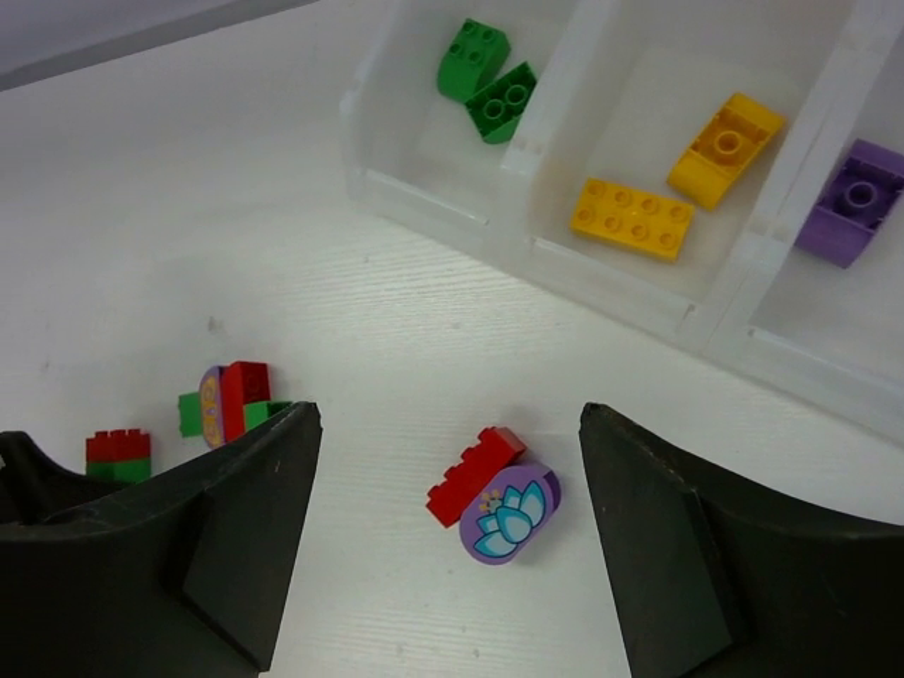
The gap from the gripper tips to the green brick at <475, 57> is around 29.4 cm.
The lateral correction needed for the orange-yellow brick at <644, 222> is to the right.
Straight-line range from the fingertips to the purple brick at <858, 198>: 27.0 cm.
